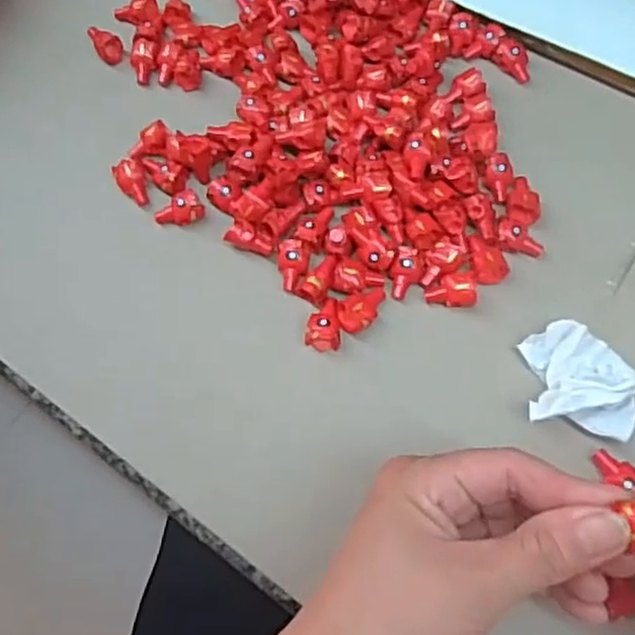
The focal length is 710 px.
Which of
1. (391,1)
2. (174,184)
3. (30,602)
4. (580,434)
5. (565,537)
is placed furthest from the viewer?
(30,602)

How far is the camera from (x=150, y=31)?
40.8 centimetres

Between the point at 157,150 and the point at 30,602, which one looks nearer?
the point at 157,150

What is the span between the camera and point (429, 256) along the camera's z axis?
0.35m

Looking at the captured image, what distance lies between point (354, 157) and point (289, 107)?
0.165ft

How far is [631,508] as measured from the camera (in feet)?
0.83

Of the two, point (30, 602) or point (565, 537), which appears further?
point (30, 602)

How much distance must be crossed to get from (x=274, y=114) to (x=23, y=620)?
2.856 feet

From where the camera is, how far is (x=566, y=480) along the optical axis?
264 mm

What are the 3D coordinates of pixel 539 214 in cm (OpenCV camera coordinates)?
(11.3, -5.4, 36.0)

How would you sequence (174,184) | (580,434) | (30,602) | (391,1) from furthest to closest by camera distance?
(30,602)
(391,1)
(174,184)
(580,434)

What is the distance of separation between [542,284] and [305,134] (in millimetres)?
142

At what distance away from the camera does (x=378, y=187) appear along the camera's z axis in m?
0.36

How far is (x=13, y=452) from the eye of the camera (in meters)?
0.97

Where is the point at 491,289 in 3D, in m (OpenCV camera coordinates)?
(0.086, -0.016, 0.354)

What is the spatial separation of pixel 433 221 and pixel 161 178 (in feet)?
0.48

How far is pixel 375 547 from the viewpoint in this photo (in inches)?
10.33

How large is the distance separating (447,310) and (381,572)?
138mm

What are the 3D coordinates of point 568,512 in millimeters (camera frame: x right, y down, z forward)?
(86, 65, 259)

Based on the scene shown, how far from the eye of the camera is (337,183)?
366mm

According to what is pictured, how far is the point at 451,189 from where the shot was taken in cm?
36.0

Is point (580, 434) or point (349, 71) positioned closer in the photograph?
point (580, 434)

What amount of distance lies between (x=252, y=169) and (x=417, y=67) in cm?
11.0
